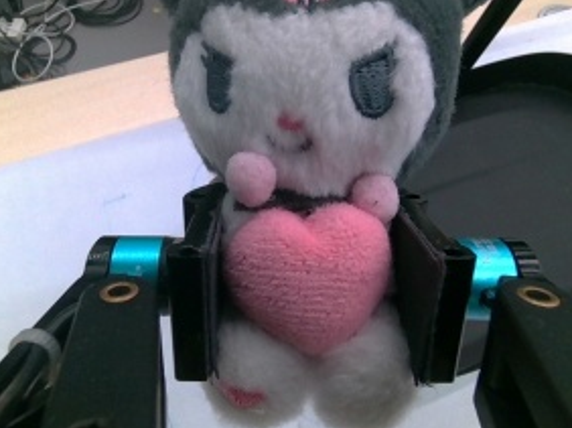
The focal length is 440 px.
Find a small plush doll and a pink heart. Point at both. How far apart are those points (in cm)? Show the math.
Small plush doll: pixel (315, 37), depth ≈ 6.0 cm
Pink heart: pixel (307, 264), depth ≈ 6.7 cm
Gap across the image ≈ 3.2 cm
Depth gap = 6.7 − 6.0 = 0.7 cm
Distance = √(gap across the image² + depth gap²) = √(3.2² + 0.7²) = 3.3 cm
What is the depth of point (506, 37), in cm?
35.2
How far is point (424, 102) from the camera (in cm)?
6.4
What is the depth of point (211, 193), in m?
0.094
